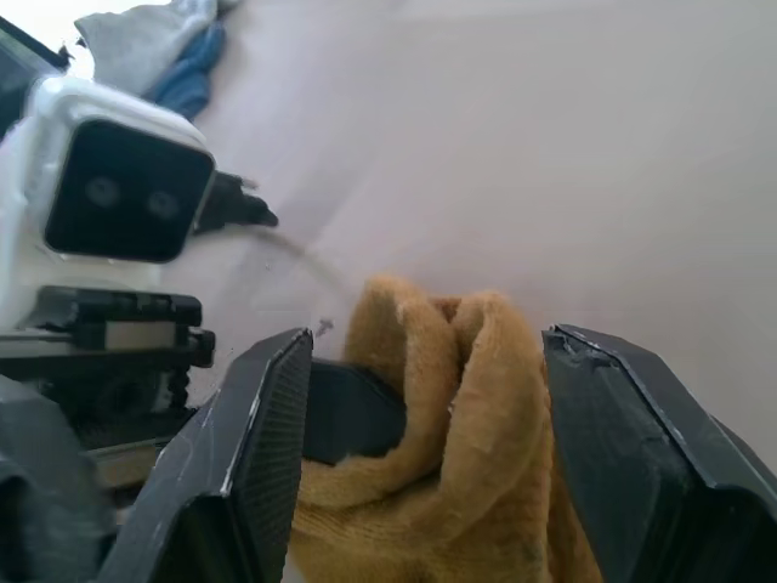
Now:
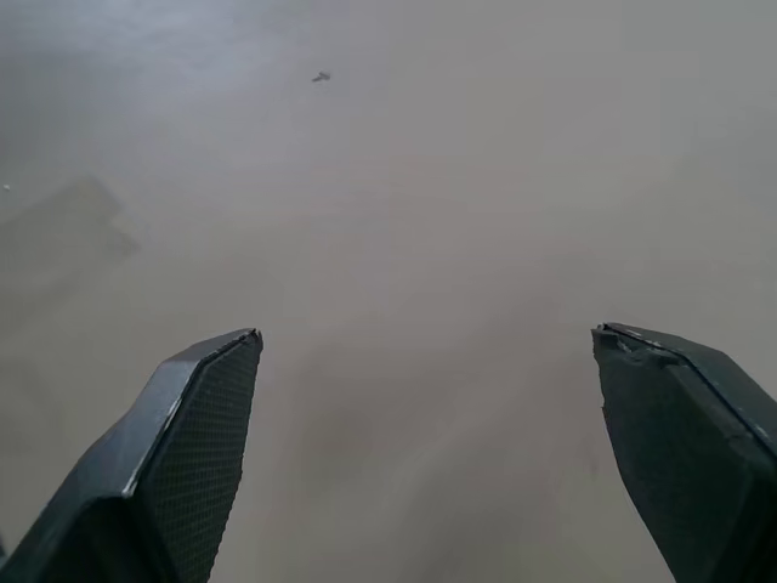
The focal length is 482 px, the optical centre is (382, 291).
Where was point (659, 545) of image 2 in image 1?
on the gripper
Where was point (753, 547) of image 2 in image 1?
on the gripper
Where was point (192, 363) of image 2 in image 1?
on the gripper
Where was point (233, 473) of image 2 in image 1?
on the gripper
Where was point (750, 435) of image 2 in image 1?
on the gripper
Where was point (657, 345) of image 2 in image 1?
on the gripper
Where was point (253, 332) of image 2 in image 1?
on the gripper
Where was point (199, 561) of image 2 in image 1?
on the gripper
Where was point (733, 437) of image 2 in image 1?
on the gripper
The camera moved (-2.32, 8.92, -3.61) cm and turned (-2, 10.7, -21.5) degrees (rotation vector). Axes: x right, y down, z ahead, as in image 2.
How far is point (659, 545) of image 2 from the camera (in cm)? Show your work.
In image 1: it moves with the camera, so can't triangulate
Depth by eye: about 7.3 cm
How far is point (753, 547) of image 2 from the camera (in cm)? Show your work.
In image 1: it moves with the camera, so can't triangulate
Depth by eye: about 5.8 cm
